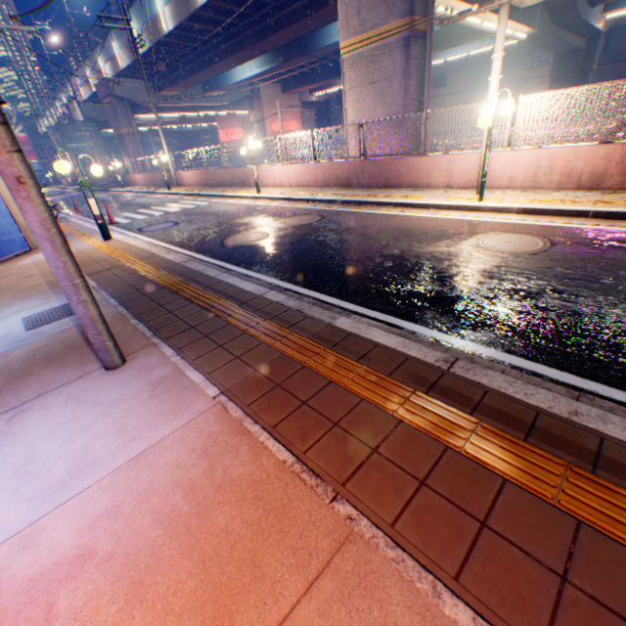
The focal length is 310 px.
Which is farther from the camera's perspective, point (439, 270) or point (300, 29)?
point (300, 29)

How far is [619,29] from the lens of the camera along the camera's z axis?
33.2m

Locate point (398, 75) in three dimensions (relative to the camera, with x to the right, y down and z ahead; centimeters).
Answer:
(310, -859, 1134)

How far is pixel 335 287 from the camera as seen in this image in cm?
502

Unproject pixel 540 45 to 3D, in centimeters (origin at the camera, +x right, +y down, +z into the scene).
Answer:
(1736, -2042, 2389)

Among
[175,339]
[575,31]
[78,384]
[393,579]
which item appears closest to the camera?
[393,579]

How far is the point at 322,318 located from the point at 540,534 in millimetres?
2626

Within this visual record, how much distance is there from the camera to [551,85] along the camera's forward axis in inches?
1204

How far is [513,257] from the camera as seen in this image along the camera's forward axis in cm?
525

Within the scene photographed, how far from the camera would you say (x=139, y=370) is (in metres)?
3.24

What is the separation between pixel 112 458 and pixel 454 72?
196 feet

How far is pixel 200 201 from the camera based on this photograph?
16422 millimetres

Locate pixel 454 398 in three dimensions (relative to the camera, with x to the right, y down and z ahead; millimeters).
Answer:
(1095, 663, 2424)

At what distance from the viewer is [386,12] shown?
10719 millimetres

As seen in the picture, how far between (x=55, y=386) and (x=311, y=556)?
3049 millimetres

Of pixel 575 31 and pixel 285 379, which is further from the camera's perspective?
pixel 575 31

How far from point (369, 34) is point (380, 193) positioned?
5.88 metres

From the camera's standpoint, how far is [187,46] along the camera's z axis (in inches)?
923

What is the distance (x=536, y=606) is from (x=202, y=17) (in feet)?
89.9

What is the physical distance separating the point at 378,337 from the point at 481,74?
56.2m

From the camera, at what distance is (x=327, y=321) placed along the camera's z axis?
3.68 meters

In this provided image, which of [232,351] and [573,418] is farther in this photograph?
[232,351]

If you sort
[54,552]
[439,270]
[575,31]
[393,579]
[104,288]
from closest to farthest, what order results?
[393,579], [54,552], [439,270], [104,288], [575,31]
